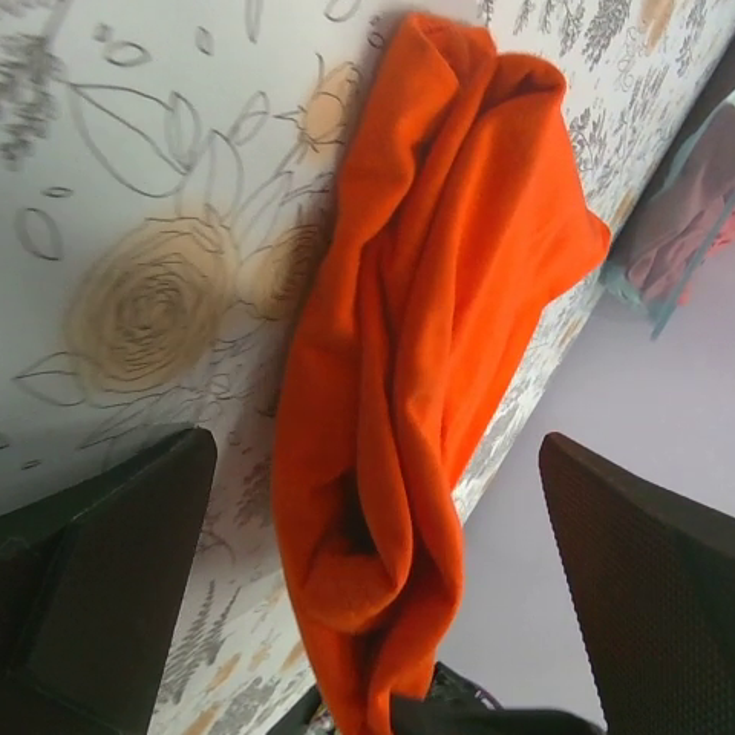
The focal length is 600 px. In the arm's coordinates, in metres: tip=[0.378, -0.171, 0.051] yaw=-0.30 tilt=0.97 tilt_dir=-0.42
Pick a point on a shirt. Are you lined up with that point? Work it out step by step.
Shirt: pixel (420, 307)
Where the gripper would land if lowered vertically: (371, 445)
Gap right in the picture ≈ 0.030 m
Gap up in the picture ≈ 0.020 m
Picture right, in the arm's axes = (cos(yaw), sin(yaw)) = (cos(-0.30), sin(-0.30)) = (0.955, -0.296)
Picture up, in the arm's axes = (-sin(yaw), cos(yaw)) = (0.296, 0.955)
Move = gap right · picture right + gap up · picture up = 0.030 · (0.955, -0.296) + 0.020 · (0.296, 0.955) = (0.035, 0.010) m
Goal = tip + move = (0.378, -0.171) + (0.035, 0.010) = (0.413, -0.161) m
Length of the move = √(0.035² + 0.010²) = 0.036 m
Lined up (within 0.02 m)? 0.036 ≥ 0.02, so no
